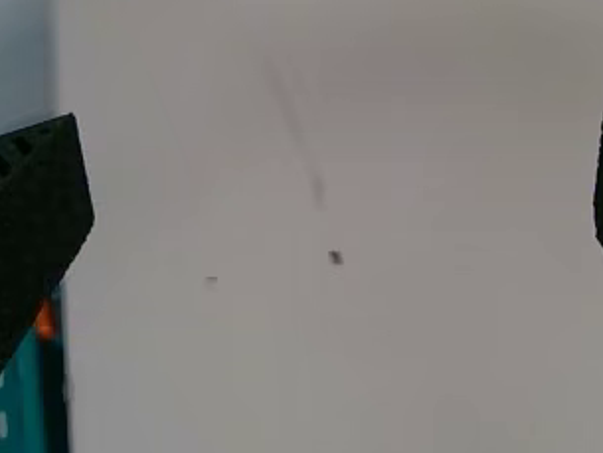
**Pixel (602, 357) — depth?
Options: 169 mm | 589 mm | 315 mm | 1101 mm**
315 mm

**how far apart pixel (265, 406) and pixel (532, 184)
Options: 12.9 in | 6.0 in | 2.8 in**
6.0 in

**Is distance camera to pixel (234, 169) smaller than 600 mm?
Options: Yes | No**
Yes

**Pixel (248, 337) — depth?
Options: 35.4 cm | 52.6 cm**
35.4 cm

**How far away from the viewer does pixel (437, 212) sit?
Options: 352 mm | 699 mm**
352 mm

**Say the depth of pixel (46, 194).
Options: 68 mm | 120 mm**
120 mm

